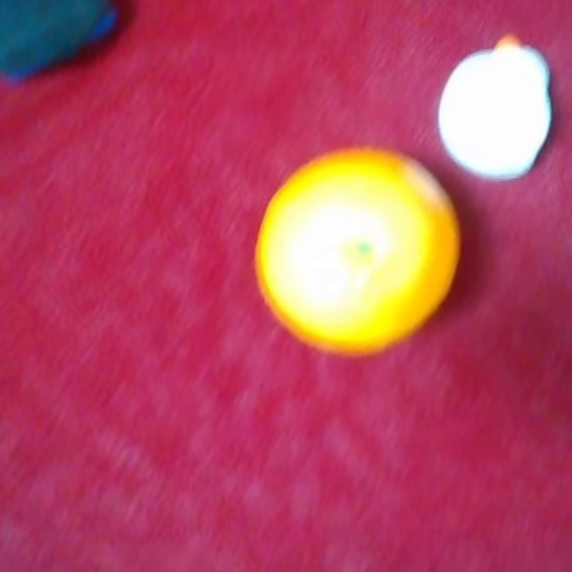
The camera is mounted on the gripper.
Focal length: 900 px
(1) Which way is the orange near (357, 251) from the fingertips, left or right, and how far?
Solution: 1.1 centimeters right to line up with the orange near (357, 251).
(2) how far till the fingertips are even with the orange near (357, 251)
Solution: Estimated 17.5 centimeters.
